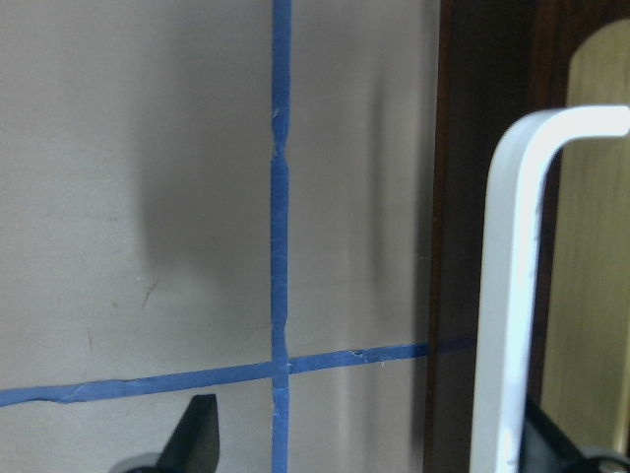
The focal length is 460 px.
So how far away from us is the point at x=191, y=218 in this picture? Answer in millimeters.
245 mm.
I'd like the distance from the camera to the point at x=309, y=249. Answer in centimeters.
26.7 cm.
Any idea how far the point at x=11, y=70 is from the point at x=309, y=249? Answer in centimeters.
17.1 cm.
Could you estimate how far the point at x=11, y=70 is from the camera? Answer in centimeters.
20.8 cm.
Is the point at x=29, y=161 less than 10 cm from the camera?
No.
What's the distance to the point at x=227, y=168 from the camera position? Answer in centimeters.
24.5 cm.
